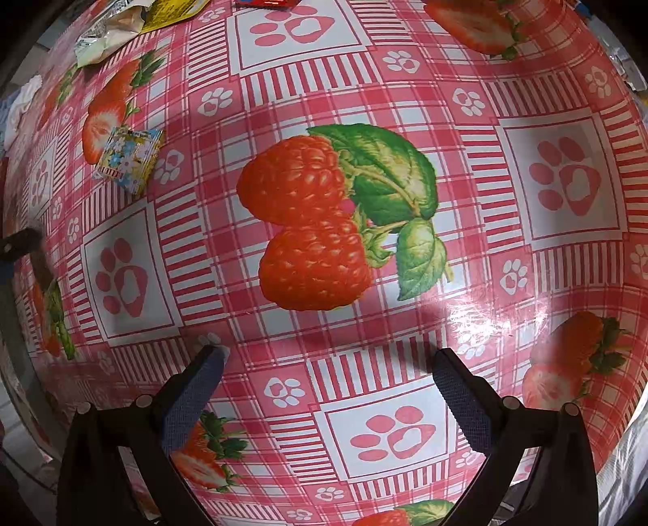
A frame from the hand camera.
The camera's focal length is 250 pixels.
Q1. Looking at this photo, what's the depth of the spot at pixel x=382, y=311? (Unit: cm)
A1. It's about 10.6 cm away.

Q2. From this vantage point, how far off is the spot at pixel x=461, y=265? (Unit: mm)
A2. About 102 mm from the camera.

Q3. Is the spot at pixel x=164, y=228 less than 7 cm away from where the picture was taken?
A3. no

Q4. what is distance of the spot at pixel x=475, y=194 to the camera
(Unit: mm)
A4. It's roughly 96 mm from the lens.

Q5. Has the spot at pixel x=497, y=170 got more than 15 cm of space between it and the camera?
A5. no

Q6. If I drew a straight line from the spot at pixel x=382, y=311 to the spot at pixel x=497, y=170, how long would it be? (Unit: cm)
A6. ~9.1 cm

